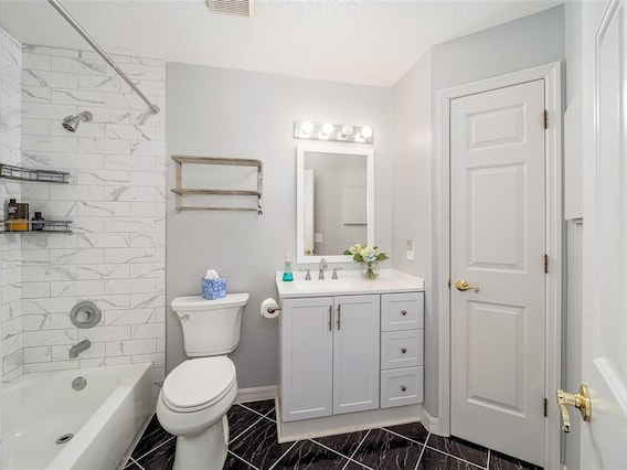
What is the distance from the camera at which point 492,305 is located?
1.61 m

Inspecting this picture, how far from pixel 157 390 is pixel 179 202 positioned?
4.44ft

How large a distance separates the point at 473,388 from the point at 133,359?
2268 millimetres

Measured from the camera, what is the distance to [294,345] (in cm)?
174

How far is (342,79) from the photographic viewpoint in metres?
2.28

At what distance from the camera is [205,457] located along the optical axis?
4.86 ft

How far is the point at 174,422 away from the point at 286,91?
2236 millimetres

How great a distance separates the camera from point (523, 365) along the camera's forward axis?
1.52 metres

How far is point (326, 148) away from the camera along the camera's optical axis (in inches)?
90.4

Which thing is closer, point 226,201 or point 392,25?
point 392,25

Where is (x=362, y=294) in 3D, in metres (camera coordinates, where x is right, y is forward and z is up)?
(0.32, 1.81, -0.38)

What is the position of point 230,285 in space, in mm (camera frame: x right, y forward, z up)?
(-616, 2159, -375)

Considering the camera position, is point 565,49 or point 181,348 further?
point 181,348

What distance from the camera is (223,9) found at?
1.58m

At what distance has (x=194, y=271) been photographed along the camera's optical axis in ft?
6.99

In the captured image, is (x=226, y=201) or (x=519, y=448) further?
(x=226, y=201)

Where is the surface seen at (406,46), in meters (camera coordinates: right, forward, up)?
(0.62, 1.85, 1.25)

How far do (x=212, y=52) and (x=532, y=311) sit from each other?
2.58 m

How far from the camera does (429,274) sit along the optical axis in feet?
5.92

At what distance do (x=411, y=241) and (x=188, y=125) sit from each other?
1.84 metres

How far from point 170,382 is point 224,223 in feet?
3.51
